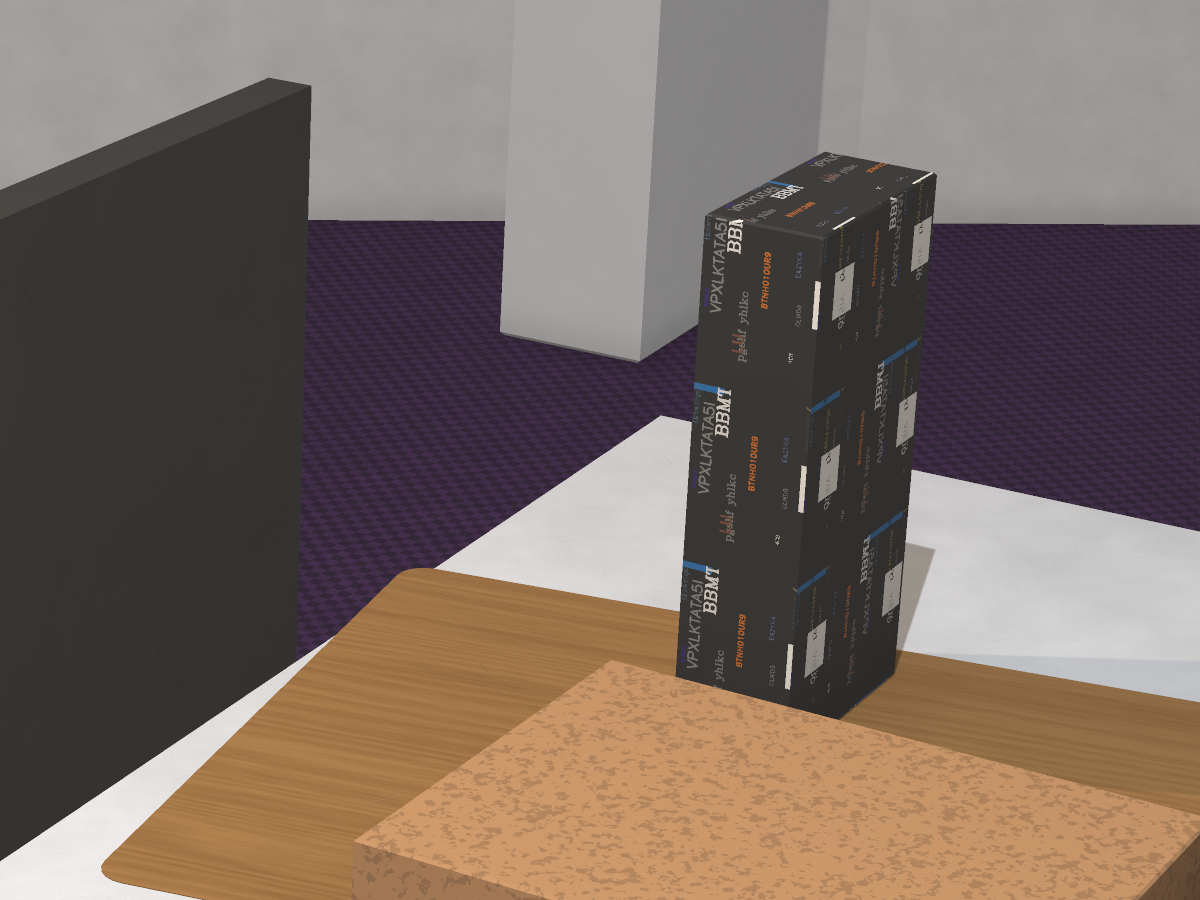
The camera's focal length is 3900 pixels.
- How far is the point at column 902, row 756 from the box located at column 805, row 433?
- 0.12 m
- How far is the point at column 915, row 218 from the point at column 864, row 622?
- 0.13 m
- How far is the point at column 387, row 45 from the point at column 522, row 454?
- 0.73 m
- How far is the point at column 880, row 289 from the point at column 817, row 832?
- 0.22 m
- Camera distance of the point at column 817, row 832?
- 1.07 m
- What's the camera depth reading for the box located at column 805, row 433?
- 1.19 m
